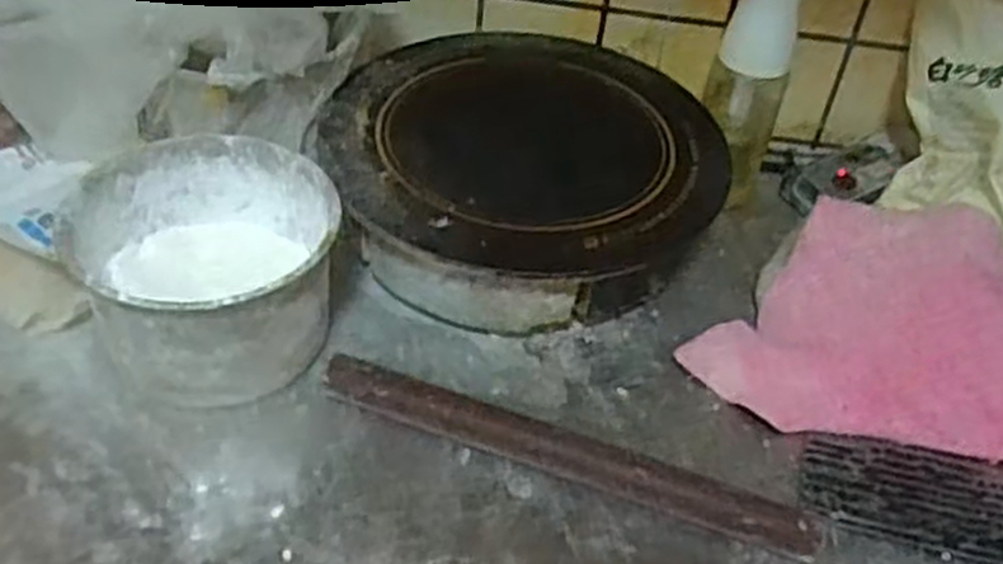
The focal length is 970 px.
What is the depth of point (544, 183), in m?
0.651
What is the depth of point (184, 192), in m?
0.547
